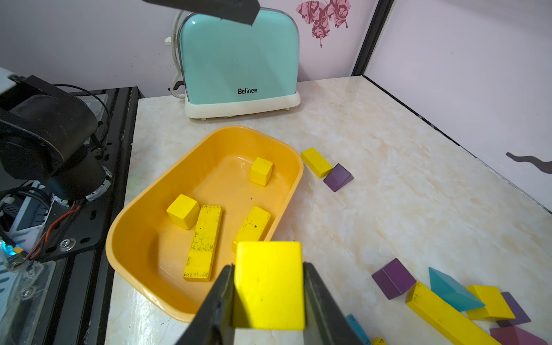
**If the small yellow block at (495, 312) and the purple block at (394, 278) swapped places, which way would the small yellow block at (495, 312) have to move across the image, right or left?**
left

**Name the side of the small yellow block at (495, 312) where the purple block at (394, 278) is, left or right.**
left

